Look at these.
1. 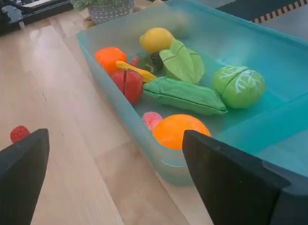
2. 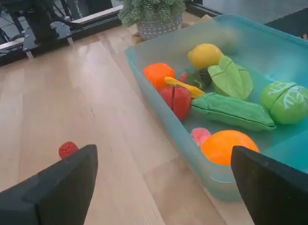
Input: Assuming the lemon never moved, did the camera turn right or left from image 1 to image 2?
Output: left
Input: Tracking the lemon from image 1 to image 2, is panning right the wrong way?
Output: no
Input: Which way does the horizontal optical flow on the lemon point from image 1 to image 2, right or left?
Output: right
